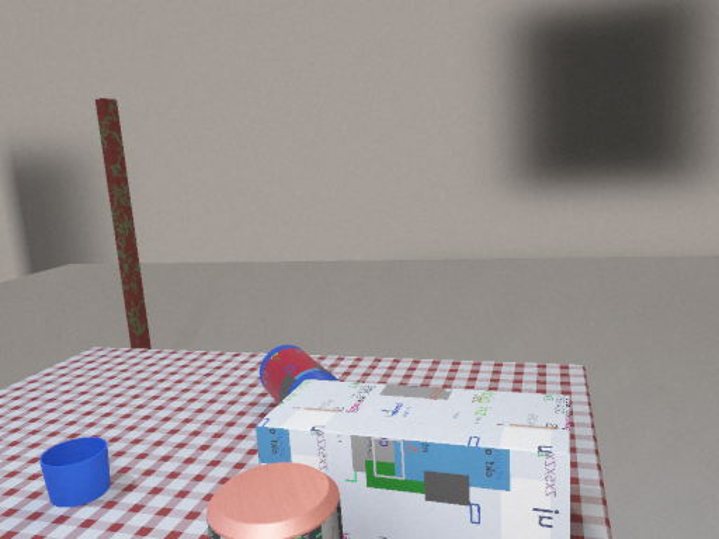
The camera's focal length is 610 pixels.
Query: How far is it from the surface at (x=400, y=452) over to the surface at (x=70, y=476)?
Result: 0.277m
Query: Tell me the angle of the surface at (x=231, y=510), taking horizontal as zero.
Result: 1 degree
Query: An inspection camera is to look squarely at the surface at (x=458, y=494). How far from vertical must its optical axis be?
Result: 90 degrees
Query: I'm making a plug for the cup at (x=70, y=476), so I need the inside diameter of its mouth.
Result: 0.049m
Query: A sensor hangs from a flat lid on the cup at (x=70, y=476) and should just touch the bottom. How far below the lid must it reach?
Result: 0.035m
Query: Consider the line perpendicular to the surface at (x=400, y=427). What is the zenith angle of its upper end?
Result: 0 degrees
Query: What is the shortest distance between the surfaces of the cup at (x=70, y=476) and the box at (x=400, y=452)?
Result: 0.159m
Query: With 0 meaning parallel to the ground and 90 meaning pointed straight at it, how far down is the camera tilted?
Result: 11 degrees
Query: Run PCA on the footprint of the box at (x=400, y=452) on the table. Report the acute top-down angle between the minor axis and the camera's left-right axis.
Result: 71 degrees
